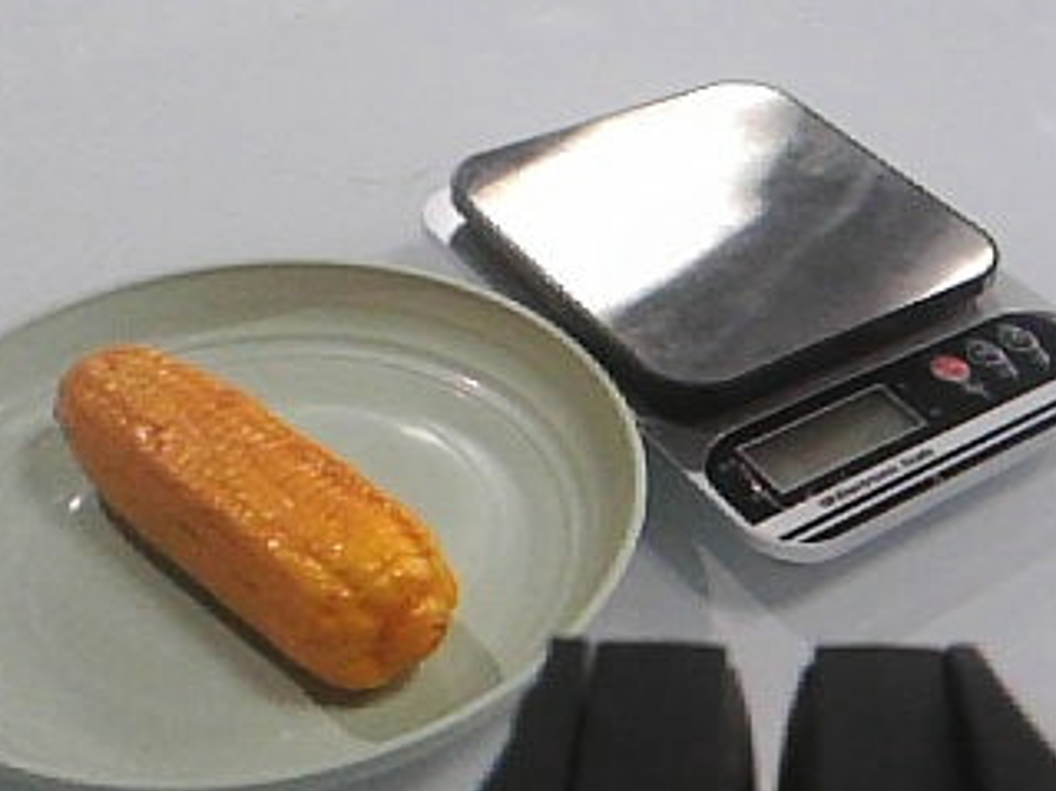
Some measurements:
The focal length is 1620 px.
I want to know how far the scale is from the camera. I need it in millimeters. 474
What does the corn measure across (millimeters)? 44
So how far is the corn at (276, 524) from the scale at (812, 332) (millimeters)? 164
